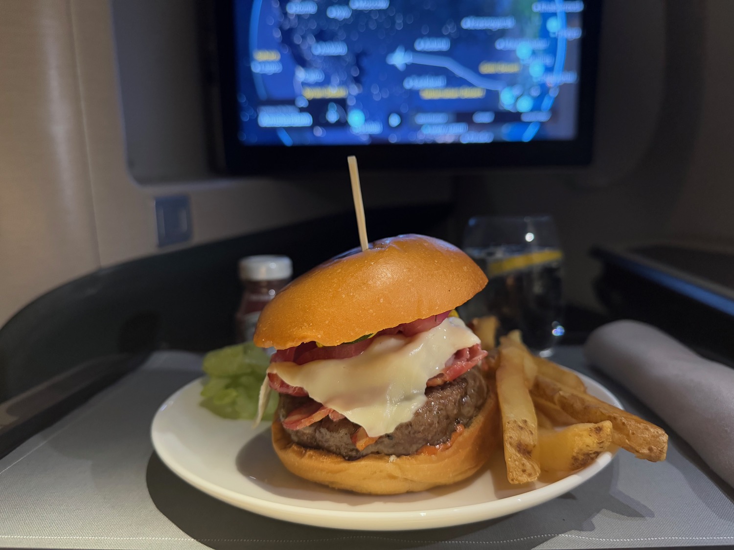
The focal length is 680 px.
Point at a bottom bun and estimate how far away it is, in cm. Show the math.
Pixel: (400, 466)
Edges: (290, 470), (494, 448)
Apparent size = sqrt((494 - 290)^2 + (470 - 448)^2) = 205 px
Actual size ≈ 9.0 cm
Distance from the camera = focal length * actual size / apparent size = 680 * 9.0 / 205 = 29.9 cm
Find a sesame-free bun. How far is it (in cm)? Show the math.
Pixel: (370, 292)
Edges: (258, 327), (473, 261)
Apparent size = sqrt((473 - 258)^2 + (327 - 261)^2) = 225 px
Actual size ≈ 10.0 cm
Distance from the camera = focal length * actual size / apparent size = 680 * 10.0 / 225 = 30.2 cm
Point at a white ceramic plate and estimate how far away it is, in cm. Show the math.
Pixel: (312, 504)
Edges: (158, 452), (599, 471)
Apparent size = sqrt((599 - 158)^2 + (471 - 452)^2) = 441 px
Actual size ≈ 19.6 cm
Distance from the camera = focal length * actual size / apparent size = 680 * 19.6 / 441 = 30.2 cm
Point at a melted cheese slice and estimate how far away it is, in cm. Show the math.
Pixel: (381, 375)
Edges: (310, 396), (478, 341)
Apparent size = sqrt((478 - 310)^2 + (396 - 341)^2) = 177 px
Actual size ≈ 7.9 cm
Distance from the camera = focal length * actual size / apparent size = 680 * 7.9 / 177 = 30.4 cm
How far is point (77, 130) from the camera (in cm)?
41.4
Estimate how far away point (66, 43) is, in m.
0.403
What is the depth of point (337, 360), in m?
0.312
